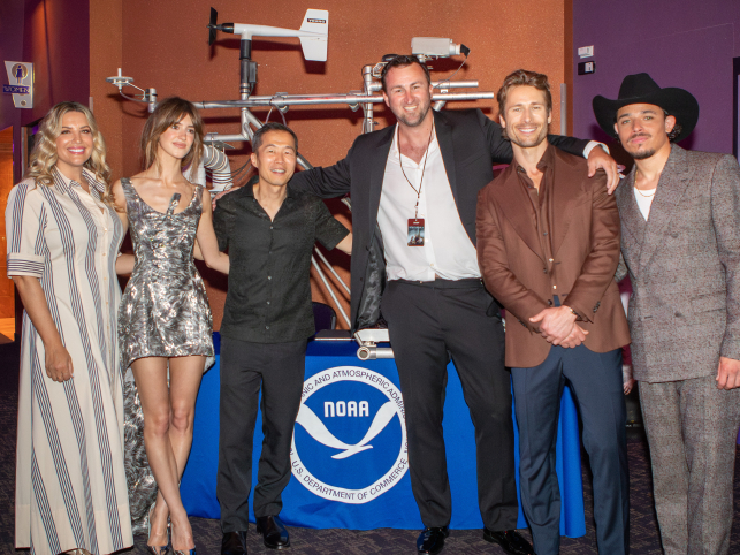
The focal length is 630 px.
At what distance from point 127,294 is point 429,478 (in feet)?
4.53

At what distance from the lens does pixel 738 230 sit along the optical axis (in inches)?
78.4

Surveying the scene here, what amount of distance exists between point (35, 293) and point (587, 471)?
2875 millimetres

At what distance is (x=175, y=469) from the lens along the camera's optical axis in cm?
247

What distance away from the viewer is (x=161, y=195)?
8.02ft

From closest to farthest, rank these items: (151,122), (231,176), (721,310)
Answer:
1. (721,310)
2. (151,122)
3. (231,176)

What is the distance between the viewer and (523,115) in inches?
85.8

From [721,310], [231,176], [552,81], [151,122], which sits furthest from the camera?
[552,81]

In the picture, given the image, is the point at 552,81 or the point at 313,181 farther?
the point at 552,81

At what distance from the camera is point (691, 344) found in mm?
2040

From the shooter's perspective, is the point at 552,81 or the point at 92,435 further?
the point at 552,81

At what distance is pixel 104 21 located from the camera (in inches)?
200

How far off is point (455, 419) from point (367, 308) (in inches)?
23.7

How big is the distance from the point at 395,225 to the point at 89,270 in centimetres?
119

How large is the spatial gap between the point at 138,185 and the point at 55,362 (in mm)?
719

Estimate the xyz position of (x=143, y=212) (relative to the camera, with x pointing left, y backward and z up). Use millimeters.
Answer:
(860, -2396, 247)

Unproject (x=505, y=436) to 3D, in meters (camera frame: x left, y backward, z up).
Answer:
(-0.53, -2.44, -0.62)

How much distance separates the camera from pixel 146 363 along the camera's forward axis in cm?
237

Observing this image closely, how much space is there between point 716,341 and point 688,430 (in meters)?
0.31

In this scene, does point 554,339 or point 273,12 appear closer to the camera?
point 554,339

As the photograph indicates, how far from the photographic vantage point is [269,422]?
2.54m

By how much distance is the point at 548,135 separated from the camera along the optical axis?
7.90 feet

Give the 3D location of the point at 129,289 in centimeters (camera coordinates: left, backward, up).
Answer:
(91, -240, -5)
